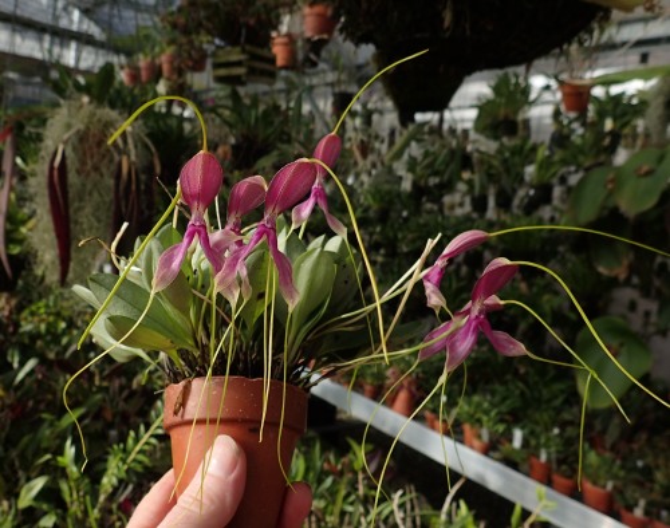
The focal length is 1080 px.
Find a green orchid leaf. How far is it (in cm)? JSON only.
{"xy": [137, 306], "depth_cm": 47.2}
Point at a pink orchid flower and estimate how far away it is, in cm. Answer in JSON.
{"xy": [268, 232], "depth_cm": 42.6}
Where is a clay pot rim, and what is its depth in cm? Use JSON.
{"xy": [236, 414], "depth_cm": 47.2}
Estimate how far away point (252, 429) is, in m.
0.477
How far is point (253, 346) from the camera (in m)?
0.491
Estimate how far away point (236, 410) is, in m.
0.472
